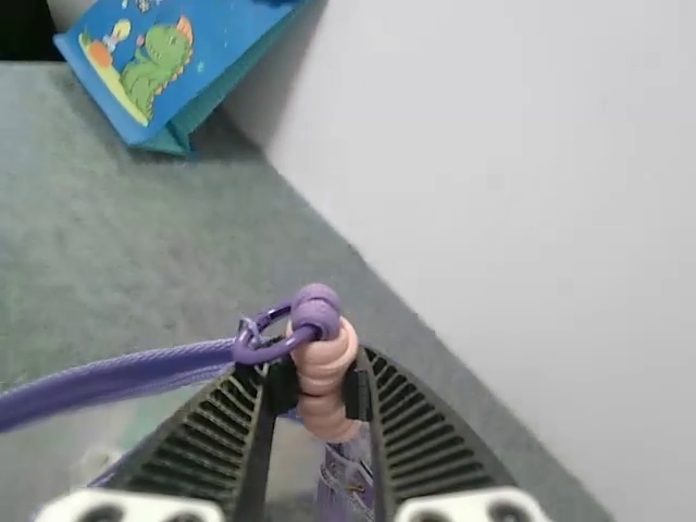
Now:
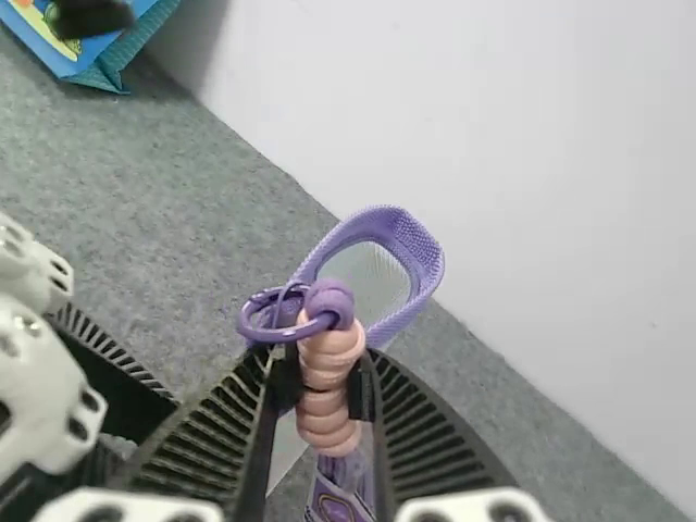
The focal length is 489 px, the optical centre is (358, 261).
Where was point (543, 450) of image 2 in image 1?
out of view
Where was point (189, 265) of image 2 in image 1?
hidden
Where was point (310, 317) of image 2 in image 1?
moved
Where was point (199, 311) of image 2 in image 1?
hidden
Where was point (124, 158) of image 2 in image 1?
[181, 230]
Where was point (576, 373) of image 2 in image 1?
out of view
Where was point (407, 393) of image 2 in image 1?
on the gripper
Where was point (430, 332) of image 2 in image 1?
hidden
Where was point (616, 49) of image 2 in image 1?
out of view
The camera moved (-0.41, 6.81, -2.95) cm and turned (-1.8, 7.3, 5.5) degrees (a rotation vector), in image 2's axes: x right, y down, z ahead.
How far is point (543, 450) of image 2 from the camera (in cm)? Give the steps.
In image 1: out of view, so can't triangulate
Depth by eye ~ 40.2 cm
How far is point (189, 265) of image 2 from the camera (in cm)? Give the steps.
In image 1: hidden, so can't triangulate
Depth by eye ~ 37.6 cm
